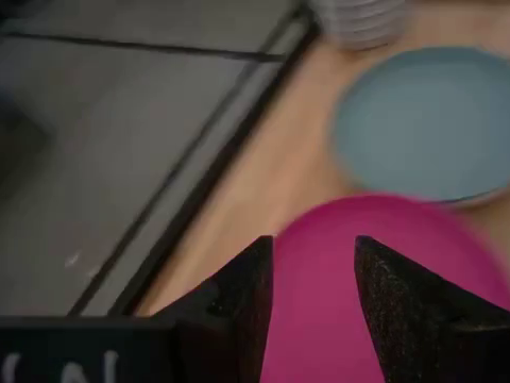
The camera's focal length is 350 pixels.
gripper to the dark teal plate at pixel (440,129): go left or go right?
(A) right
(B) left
(A) right
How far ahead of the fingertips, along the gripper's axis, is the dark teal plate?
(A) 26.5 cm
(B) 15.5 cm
(A) 26.5 cm
